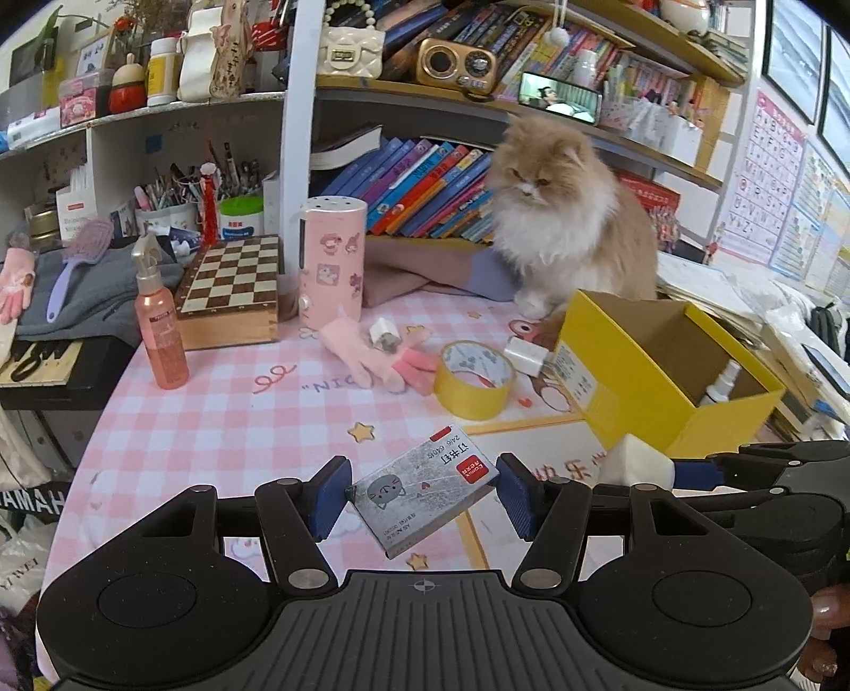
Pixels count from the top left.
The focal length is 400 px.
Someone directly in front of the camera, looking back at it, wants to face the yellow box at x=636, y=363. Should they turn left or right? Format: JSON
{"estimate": "left"}
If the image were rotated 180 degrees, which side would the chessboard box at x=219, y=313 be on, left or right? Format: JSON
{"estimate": "right"}
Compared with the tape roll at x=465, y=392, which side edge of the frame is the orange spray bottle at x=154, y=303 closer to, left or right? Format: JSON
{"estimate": "left"}
